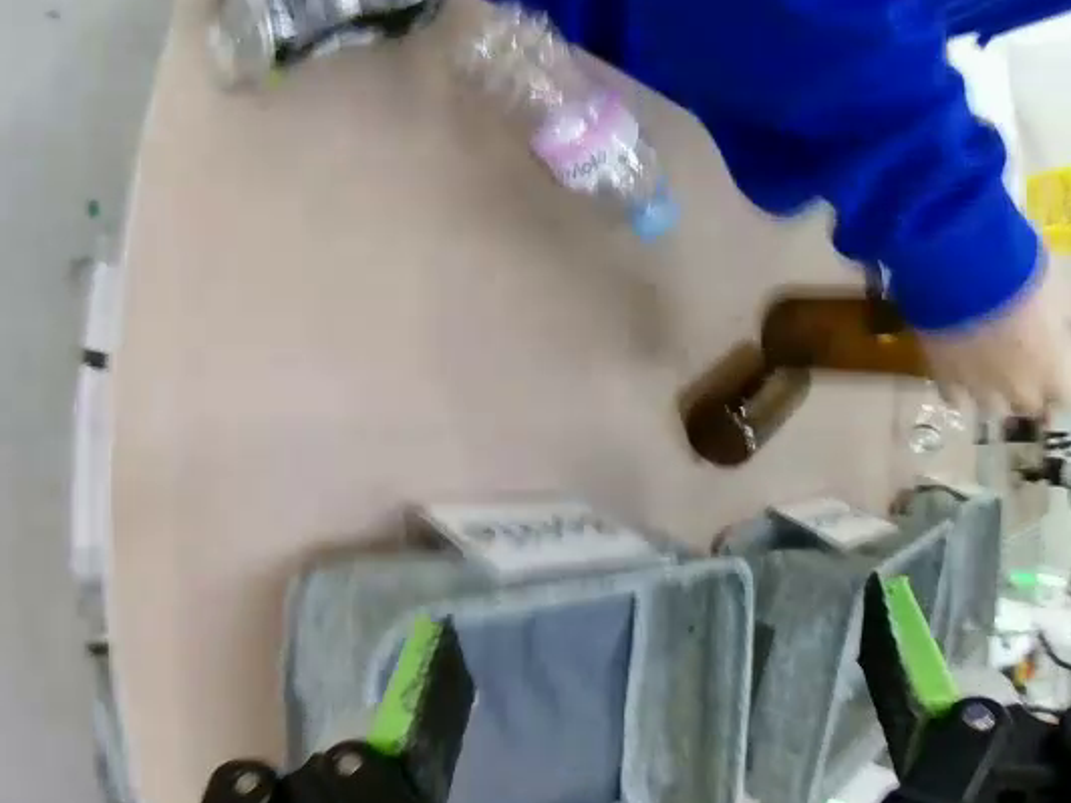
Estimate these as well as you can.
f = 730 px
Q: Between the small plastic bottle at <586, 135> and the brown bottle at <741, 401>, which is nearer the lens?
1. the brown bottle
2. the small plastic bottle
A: 2
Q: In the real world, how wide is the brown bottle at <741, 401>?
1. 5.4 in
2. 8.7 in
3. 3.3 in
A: 3
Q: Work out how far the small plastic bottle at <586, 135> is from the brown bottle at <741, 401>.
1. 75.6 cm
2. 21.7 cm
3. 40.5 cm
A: 2
